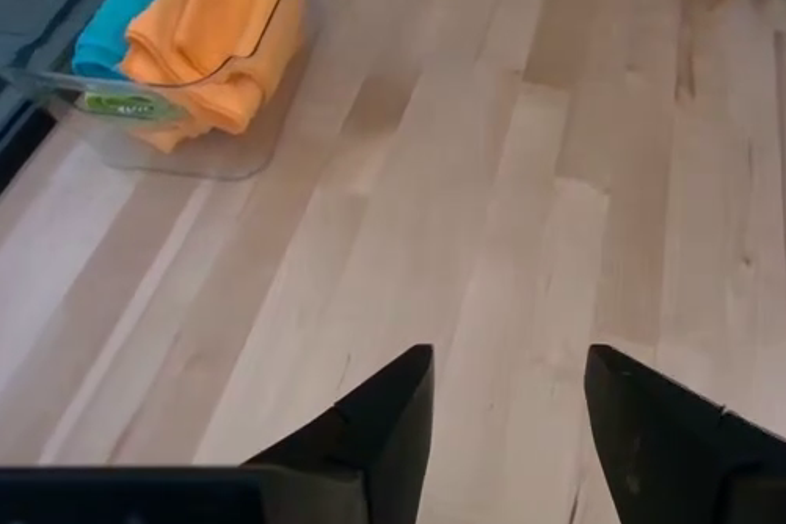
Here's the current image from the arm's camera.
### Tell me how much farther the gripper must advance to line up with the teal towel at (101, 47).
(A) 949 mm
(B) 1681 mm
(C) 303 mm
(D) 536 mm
(C)

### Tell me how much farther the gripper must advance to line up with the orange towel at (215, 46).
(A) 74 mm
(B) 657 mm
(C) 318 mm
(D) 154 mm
(C)

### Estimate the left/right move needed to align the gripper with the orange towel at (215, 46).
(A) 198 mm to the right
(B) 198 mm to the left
(B)

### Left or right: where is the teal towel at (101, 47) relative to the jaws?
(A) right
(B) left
(B)

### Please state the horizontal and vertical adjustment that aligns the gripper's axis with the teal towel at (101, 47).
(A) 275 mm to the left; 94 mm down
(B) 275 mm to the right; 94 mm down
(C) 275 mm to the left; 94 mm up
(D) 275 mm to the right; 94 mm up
(C)

